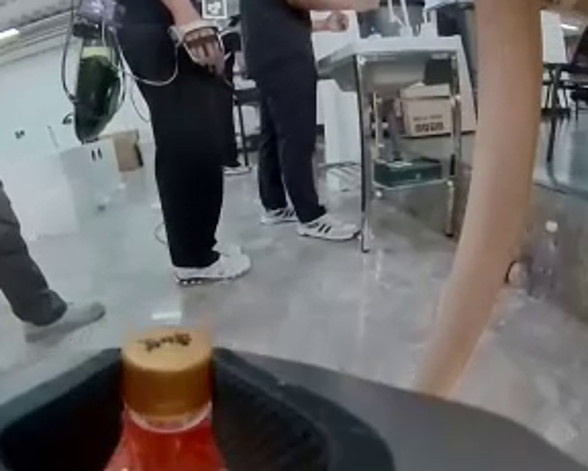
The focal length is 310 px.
(1) Please compute the straight-line distance between the spot at pixel column 76, row 345 and the spot at pixel column 41, row 162. In meters, please. Just the number.
Solution: 1.45
(2) The spot at pixel column 233, row 384 and the spot at pixel column 76, row 345: which one is nearer to the camera?
Solution: spot at pixel column 233, row 384
(3) So how far away from us is the spot at pixel column 411, row 341 in this picture? In meters, please. Just the number.
Solution: 0.84
(4) depth of the spot at pixel column 435, row 200 relative to the spot at pixel column 370, row 178, how much more
In meters, please. Just the number.
Solution: 0.39
